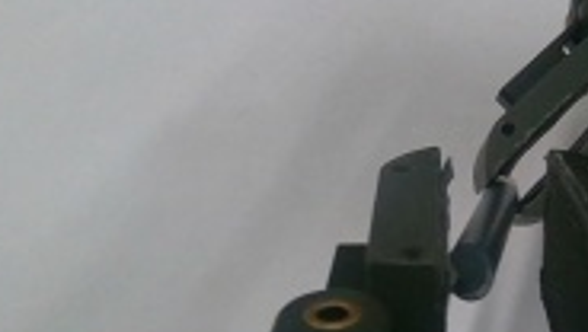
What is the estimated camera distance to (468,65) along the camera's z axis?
314mm

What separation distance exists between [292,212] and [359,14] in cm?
12.1

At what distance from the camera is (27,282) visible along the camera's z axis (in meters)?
0.216

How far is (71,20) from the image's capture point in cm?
29.2

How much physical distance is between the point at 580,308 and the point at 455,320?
0.149m

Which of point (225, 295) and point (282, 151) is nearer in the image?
point (225, 295)

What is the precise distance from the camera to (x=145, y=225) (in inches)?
9.22

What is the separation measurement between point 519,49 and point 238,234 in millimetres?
176

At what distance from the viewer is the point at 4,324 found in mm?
207

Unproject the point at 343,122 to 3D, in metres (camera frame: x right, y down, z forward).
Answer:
(0.021, -0.017, 0.278)

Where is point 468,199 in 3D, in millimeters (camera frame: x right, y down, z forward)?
(67, 13, 259)

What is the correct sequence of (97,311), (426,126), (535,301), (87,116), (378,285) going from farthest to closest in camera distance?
(426,126) > (87,116) > (535,301) > (97,311) > (378,285)

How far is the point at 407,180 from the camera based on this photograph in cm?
9.6

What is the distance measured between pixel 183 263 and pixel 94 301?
28mm

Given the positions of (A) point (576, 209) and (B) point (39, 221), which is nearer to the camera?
(A) point (576, 209)

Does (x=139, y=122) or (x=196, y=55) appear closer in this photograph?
(x=139, y=122)

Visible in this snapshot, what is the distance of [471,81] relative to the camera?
308 mm

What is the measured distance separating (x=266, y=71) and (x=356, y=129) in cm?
4.4

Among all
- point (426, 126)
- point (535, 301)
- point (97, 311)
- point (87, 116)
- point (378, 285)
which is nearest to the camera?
point (378, 285)

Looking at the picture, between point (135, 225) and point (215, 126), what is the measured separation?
0.052 m

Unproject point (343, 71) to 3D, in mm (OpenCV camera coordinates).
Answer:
(22, -40, 298)

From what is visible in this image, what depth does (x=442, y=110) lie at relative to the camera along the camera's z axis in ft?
0.958

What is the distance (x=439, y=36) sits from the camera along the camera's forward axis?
1.064ft
